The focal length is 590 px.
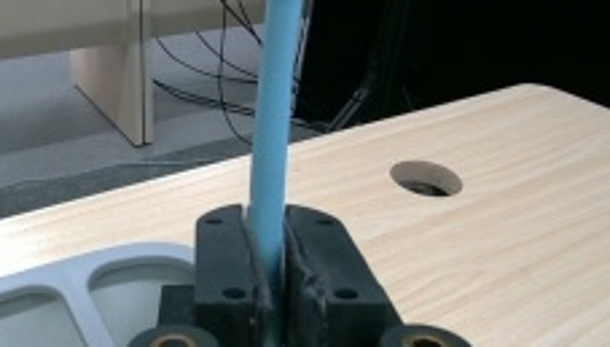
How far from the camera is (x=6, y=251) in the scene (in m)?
0.298

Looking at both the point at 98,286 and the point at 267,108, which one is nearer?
the point at 267,108

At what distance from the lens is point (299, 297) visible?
0.089 m

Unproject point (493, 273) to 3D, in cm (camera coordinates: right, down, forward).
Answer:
(10.3, 5.6, 34.1)

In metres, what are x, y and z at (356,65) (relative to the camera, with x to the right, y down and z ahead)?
(0.120, -0.265, 1.508)

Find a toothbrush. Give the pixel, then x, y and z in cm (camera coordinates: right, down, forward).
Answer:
[272,108], at (-0.5, -1.0, 9.4)

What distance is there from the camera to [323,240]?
3.79 inches

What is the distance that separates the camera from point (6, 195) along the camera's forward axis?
4.708 feet

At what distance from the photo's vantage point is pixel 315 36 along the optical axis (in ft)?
4.864

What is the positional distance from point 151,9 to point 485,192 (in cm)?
131.3

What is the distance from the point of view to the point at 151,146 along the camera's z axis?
1.742m

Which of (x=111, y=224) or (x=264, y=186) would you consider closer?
(x=264, y=186)

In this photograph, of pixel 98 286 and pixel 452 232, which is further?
pixel 452 232

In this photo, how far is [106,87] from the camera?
180.3 cm

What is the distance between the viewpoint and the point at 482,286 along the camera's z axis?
0.331m

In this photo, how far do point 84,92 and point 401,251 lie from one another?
1882 mm

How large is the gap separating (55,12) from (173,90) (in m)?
0.731

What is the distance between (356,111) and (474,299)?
1.223 meters
